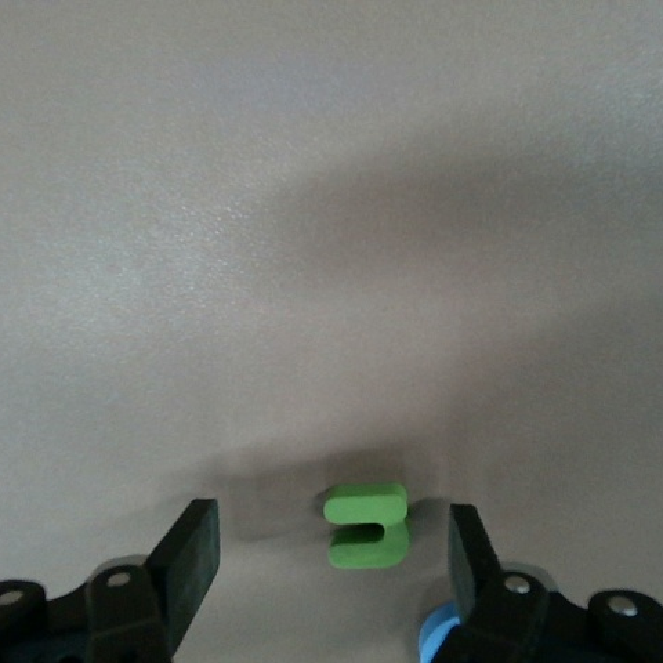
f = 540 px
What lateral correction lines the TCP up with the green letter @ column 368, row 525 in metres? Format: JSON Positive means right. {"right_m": 0.011}
